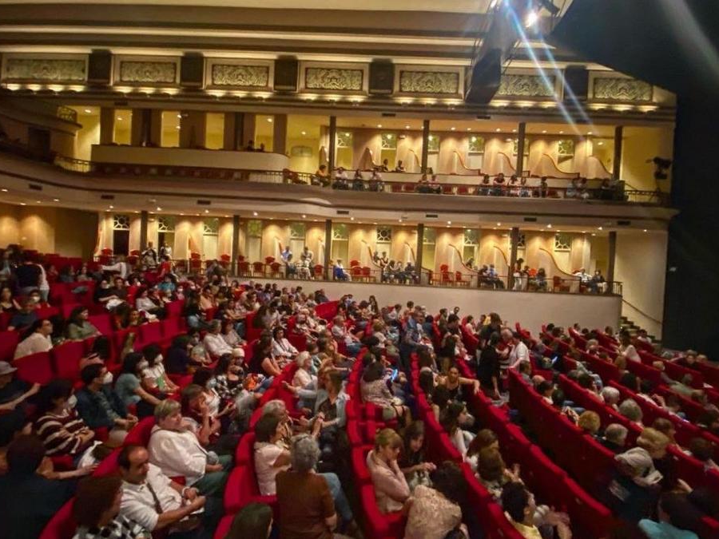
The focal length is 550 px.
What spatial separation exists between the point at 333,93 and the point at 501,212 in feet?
24.1

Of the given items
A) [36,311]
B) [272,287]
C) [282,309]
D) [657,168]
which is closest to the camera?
[36,311]

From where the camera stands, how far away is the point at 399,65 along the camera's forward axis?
19.5 m

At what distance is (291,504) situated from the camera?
2660 millimetres

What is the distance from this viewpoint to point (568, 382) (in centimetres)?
631

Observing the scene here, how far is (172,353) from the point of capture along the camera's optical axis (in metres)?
5.68

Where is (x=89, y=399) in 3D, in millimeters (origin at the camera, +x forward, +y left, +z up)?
(3973, 1944, -937)

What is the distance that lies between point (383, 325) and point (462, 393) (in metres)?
3.22

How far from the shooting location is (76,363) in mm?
5327

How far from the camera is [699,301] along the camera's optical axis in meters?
14.8

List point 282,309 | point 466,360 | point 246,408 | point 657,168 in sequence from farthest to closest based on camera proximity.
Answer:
point 657,168 > point 282,309 > point 466,360 > point 246,408

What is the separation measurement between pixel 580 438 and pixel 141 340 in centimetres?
515

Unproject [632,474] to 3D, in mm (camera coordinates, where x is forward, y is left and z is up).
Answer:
(3580, -1801, -1355)

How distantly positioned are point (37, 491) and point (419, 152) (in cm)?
1995

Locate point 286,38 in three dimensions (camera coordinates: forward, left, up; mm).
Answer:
(18955, 2519, 7974)

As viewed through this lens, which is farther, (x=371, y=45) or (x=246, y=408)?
(x=371, y=45)

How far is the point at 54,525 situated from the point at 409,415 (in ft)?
9.94

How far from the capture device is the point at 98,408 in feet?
13.1

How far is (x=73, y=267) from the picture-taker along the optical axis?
12823 millimetres

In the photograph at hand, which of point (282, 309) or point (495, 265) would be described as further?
point (495, 265)

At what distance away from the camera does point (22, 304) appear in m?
6.50

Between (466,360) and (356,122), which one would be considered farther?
(356,122)

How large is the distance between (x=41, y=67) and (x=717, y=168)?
2274 centimetres
